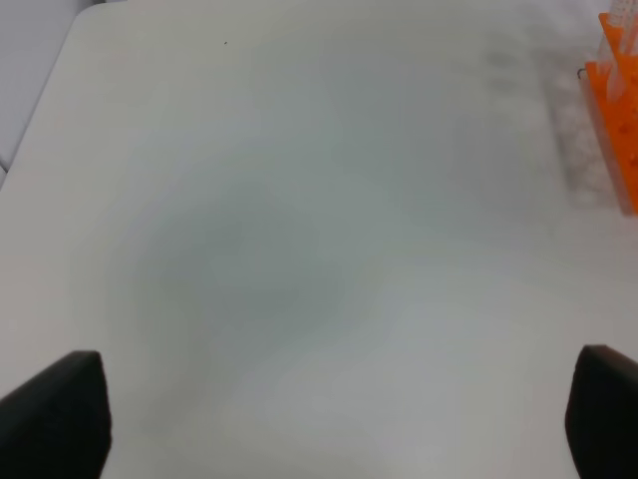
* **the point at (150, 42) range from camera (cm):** 58.6
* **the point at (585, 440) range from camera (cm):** 11.4
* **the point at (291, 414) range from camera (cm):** 35.0
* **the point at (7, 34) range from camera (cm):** 50.0
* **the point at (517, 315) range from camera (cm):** 37.7
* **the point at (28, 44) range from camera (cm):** 53.2
